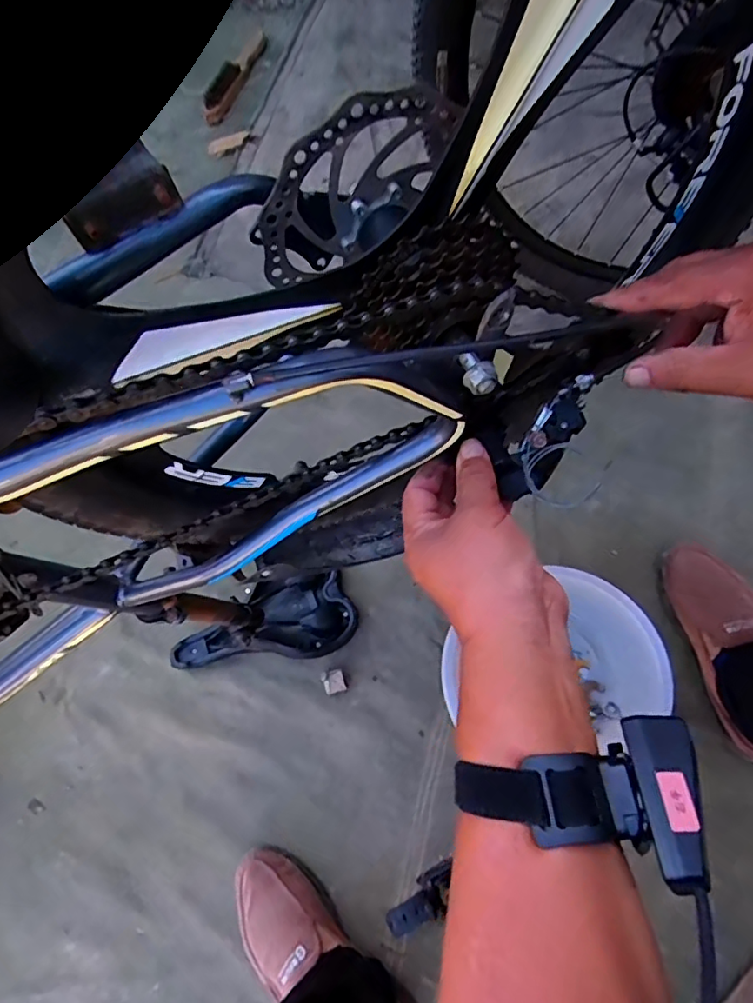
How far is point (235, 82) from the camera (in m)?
1.107
